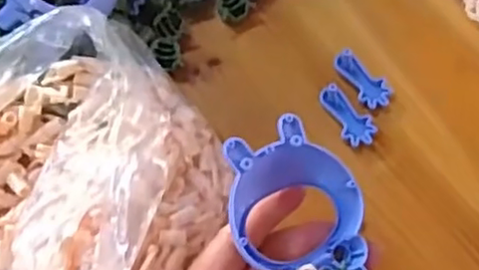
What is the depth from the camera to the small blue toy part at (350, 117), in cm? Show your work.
Edge pixels: (329, 84), (369, 146)
Actual size across the view ≈ 4.2 cm
Size in pixels = √((369 - 329)² + (146 - 84)²) = 74 px
Focal length ≈ 650 px
Distance = focal length × actual size / size in pixels = 650 × 4.2 / 74 = 36.9 cm
